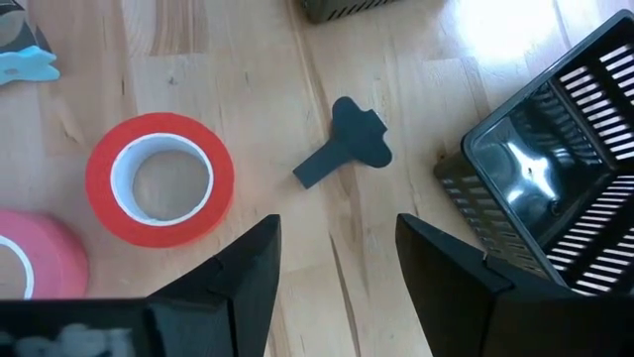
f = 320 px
Input: Estimate how far the red tape roll at [158, 178] sits to the left or right of the gripper tips.
Output: 3.5 inches to the left
Input: Shift needed to aim at the dark staple remover at [347, 149], excluding any forward motion?
Output: 0.2 inches to the right, 0.6 inches up
Input: how much do we shift the wrist sideways to center the fingers on the pink tape roll at [30, 263]
Output: 4.8 inches to the left
Input: Depth to the pink tape roll at [30, 263], please.
Output: about 4.9 inches
